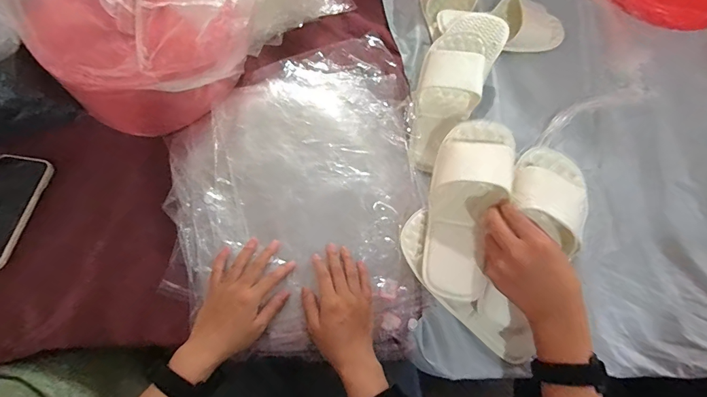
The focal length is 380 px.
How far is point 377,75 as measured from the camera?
0.626m

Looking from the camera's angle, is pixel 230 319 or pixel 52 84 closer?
pixel 230 319

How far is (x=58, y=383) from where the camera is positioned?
478 millimetres

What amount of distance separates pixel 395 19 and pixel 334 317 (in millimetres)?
561

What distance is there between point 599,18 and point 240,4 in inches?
25.78

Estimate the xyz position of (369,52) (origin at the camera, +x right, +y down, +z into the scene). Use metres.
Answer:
(0.028, -0.253, 0.653)

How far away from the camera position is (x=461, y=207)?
51.6 cm

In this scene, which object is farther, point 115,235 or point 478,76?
point 478,76

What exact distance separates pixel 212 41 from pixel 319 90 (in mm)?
192

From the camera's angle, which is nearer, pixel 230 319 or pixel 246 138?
pixel 230 319

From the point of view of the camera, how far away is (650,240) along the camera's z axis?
0.553 metres

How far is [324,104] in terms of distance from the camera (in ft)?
2.001

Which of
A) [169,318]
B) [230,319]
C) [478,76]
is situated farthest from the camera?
[478,76]

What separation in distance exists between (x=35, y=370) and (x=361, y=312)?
0.422 metres

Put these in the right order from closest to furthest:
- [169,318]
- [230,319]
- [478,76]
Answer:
1. [230,319]
2. [169,318]
3. [478,76]

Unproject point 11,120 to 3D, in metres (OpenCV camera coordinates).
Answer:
(-0.480, -0.109, 0.531)

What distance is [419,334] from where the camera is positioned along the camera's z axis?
50.1 centimetres

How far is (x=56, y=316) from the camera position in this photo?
0.487 m

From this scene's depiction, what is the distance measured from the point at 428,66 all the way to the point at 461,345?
1.364ft

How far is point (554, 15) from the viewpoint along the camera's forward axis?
0.713 metres

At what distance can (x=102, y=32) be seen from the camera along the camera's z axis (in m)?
0.474

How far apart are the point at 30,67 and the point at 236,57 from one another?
281 millimetres

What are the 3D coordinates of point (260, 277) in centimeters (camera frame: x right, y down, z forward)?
(-12.2, 10.2, 49.2)
